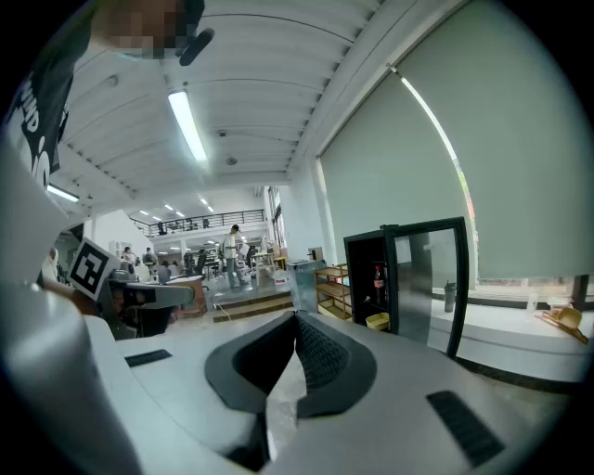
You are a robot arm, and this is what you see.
the surface at <284, 275> to the surface at <201, 291> straight line = 1.72 metres
the surface at <292, 366> camera range = 0.98 metres
camera range to the surface at <255, 299> = 2.55 metres
the surface at <308, 129> range from camera = 2.00 metres
camera-to-surface at <284, 275> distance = 2.90 metres
range to the surface at <214, 311> = 2.24 metres
camera depth of the surface at <201, 291> = 2.34 metres
the surface at <308, 129> / the surface at <292, 366> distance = 3.17 metres
